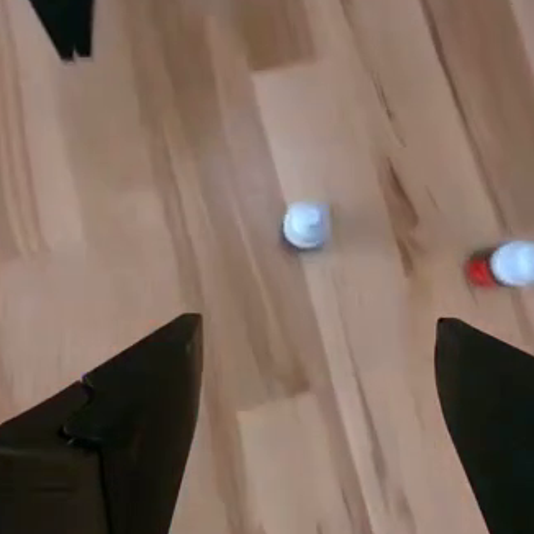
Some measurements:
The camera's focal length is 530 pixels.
The white-capped bottle at (x=307, y=225) lies roughly 9.2 centimeters from the fingertips.
Relative to the gripper, the red bottle at (x=510, y=264) is on the right.
